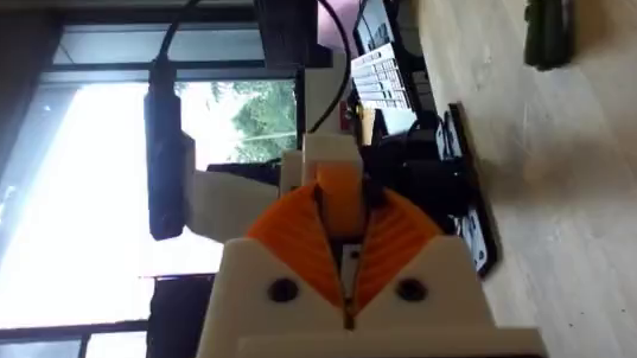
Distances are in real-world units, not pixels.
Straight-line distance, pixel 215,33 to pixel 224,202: thirteen feet.
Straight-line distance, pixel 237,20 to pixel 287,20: seven feet.
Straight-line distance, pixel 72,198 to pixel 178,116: eleven feet.
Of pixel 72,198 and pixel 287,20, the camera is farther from pixel 72,198.
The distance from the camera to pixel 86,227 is ten feet.
